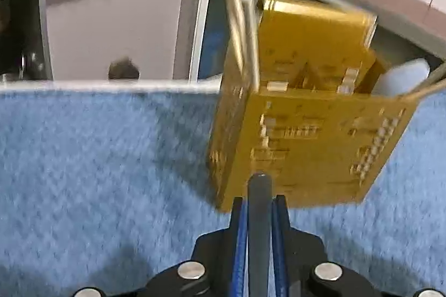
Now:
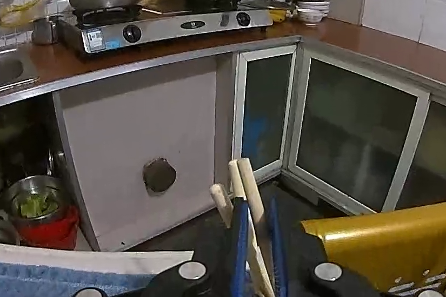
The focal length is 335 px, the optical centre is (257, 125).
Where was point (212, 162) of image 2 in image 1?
[172, 65]
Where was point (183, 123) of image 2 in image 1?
[149, 27]
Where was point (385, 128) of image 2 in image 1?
hidden
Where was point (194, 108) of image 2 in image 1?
[160, 14]
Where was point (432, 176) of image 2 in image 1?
hidden
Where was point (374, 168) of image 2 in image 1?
hidden
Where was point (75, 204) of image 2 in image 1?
hidden
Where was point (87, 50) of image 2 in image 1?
out of view
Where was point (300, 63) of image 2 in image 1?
out of view
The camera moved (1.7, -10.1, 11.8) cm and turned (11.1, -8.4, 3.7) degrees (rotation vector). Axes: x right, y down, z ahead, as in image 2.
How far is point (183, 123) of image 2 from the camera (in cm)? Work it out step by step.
Match in image 1: (149, 27)
Lens distortion: too large to triangulate
Depth: about 113.2 cm
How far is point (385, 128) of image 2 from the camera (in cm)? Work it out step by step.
Match in image 1: hidden, so can't triangulate
Depth: about 113.4 cm
